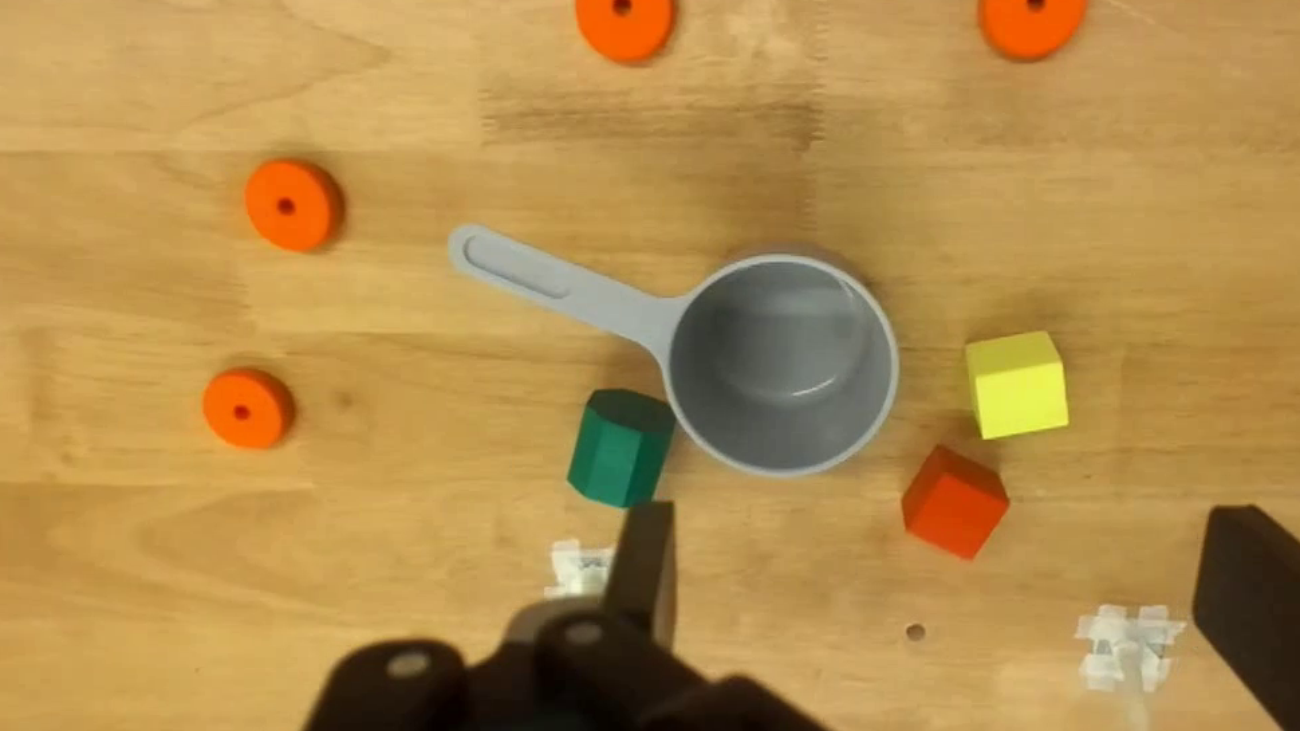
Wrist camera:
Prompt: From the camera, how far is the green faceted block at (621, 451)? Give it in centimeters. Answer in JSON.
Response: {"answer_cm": 39.8}

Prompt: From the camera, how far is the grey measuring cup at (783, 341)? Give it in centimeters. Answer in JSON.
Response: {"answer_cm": 41.3}

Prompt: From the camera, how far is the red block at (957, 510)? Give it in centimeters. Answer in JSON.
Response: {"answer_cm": 40.6}

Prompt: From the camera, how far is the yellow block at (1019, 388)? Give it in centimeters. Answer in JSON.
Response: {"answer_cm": 38.6}

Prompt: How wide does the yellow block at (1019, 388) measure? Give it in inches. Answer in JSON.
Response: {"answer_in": 1.4}

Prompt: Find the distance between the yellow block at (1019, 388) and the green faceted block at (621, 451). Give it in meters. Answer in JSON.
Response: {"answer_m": 0.160}

